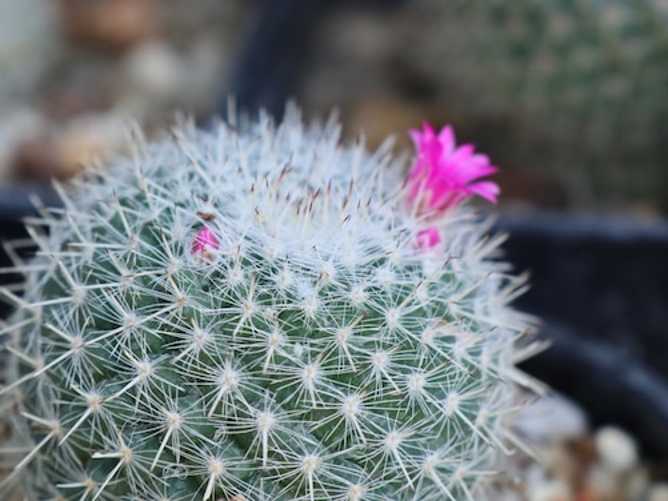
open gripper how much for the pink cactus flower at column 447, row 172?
13 millimetres
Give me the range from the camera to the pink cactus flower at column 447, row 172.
173 millimetres
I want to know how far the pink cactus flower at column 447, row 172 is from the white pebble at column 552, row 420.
54 millimetres
